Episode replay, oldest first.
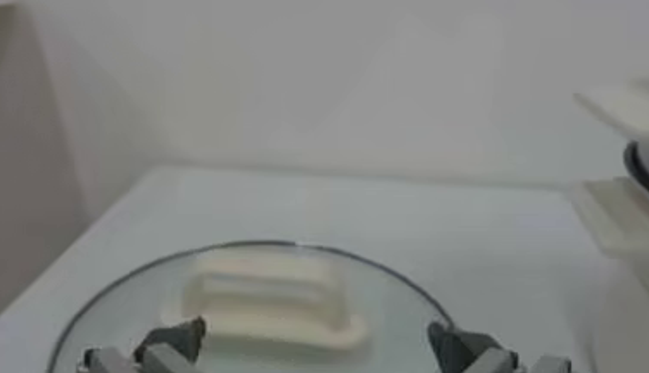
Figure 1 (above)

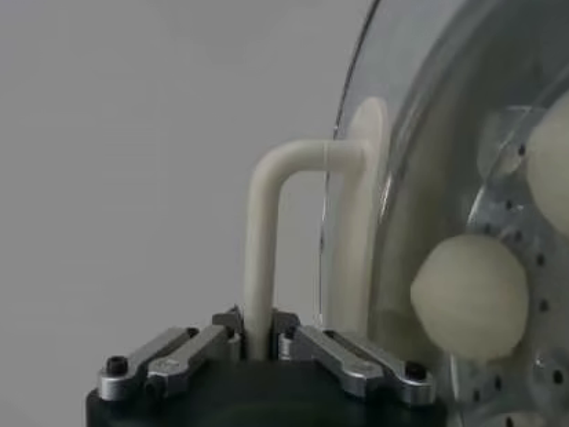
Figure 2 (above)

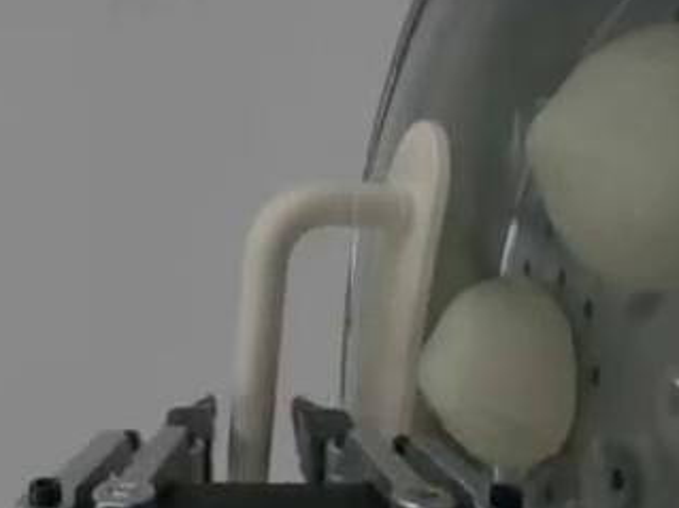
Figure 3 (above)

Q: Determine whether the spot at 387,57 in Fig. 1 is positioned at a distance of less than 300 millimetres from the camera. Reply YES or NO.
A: NO
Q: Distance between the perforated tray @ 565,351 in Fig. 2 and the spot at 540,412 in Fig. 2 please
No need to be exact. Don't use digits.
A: thirty-eight millimetres
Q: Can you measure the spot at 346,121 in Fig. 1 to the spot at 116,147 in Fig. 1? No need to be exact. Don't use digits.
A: two hundred ninety-six millimetres
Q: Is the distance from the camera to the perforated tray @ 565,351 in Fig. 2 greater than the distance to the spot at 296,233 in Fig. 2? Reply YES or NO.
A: NO
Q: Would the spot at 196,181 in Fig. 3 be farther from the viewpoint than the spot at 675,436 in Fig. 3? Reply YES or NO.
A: YES
